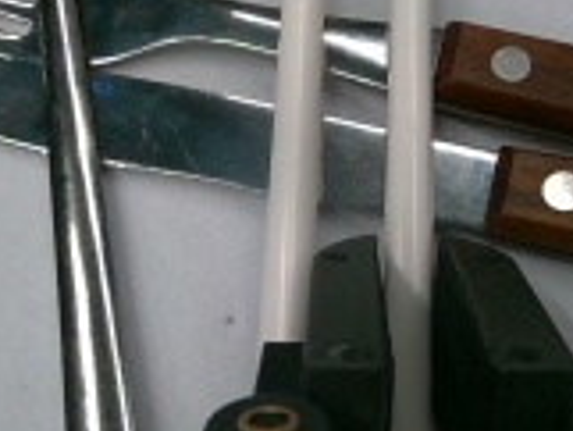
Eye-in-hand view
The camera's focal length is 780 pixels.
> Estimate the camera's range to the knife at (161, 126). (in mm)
120 millimeters
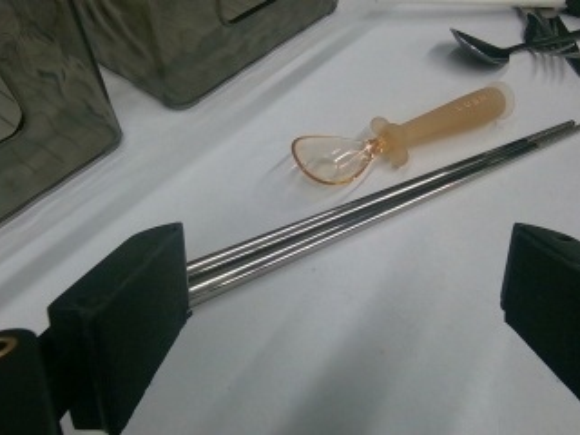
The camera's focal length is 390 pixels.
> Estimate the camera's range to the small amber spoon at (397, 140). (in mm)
182 millimeters
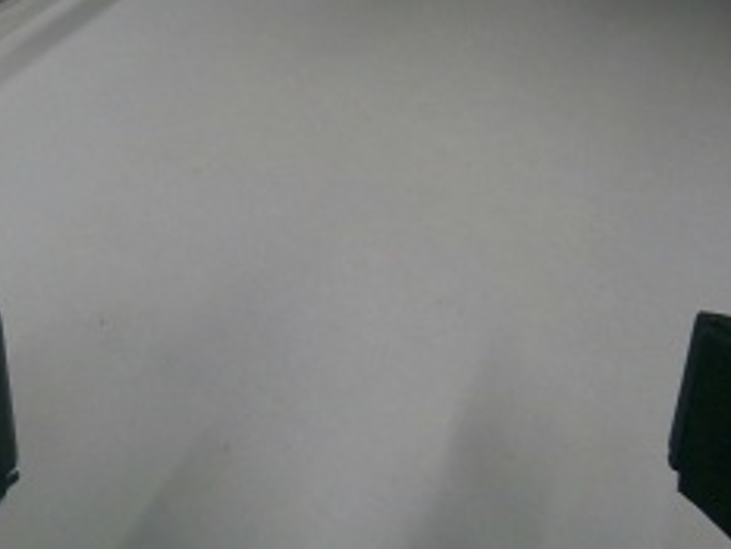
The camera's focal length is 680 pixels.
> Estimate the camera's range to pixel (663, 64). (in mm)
244 millimeters
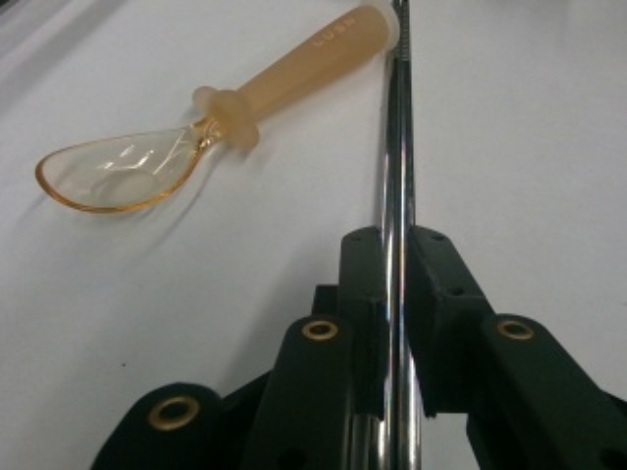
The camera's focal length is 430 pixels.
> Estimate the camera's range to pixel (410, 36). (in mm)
174 millimeters
